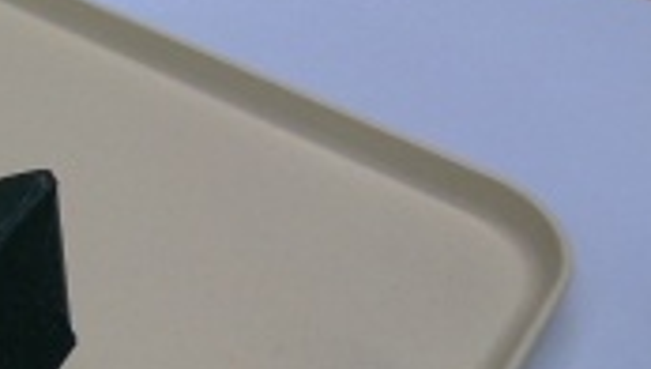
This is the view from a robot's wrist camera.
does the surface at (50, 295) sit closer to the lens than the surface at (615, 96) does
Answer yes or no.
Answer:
Yes
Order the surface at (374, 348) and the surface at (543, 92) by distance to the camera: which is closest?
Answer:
The surface at (374, 348)
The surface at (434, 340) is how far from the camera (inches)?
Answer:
8.1in
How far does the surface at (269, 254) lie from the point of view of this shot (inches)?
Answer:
8.8in
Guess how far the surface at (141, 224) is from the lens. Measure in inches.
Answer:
9.0in
